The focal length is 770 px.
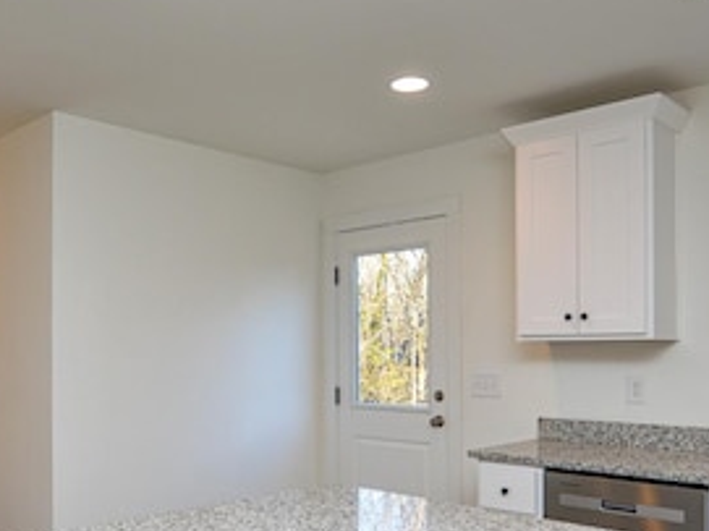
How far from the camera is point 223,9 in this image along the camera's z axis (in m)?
2.52

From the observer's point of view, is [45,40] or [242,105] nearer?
[45,40]

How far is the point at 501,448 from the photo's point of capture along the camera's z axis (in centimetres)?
333

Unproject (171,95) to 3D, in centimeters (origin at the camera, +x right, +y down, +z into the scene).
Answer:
(-79, -71, 331)

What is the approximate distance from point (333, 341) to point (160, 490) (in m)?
1.41

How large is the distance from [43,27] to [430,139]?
6.81 feet

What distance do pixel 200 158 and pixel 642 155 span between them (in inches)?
84.8

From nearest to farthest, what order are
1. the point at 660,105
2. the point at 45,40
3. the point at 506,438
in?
the point at 45,40, the point at 660,105, the point at 506,438

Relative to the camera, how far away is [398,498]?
212 centimetres

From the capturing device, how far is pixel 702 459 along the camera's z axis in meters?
3.10

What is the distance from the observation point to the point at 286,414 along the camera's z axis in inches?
173

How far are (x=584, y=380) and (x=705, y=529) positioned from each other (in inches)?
39.7

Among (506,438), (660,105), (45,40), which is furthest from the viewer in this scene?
(506,438)

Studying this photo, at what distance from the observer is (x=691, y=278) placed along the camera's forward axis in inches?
131

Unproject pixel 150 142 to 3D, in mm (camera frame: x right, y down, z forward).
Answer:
(-1029, -599, 3860)

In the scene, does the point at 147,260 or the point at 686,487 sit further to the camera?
the point at 147,260

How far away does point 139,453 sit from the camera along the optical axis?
3591 mm

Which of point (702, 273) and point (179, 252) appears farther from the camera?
point (179, 252)

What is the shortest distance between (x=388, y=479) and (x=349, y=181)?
1.76 metres

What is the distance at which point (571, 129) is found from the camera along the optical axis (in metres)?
3.39

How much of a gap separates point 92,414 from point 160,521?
1.75 meters

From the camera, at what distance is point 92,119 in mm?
3591

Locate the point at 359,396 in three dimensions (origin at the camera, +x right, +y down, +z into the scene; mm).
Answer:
(19, 780, 4471)
